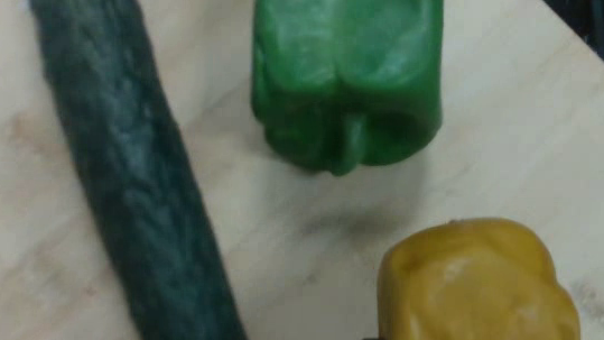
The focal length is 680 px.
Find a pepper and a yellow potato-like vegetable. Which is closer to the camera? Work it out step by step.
Pepper: pixel (347, 52), depth ≈ 21.2 cm
Yellow potato-like vegetable: pixel (480, 327), depth ≈ 15.3 cm
Compare the depths: 15.3 < 21.2
Closer: yellow potato-like vegetable
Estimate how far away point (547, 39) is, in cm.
27.9
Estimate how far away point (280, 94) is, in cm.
21.3
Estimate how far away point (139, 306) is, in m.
0.24
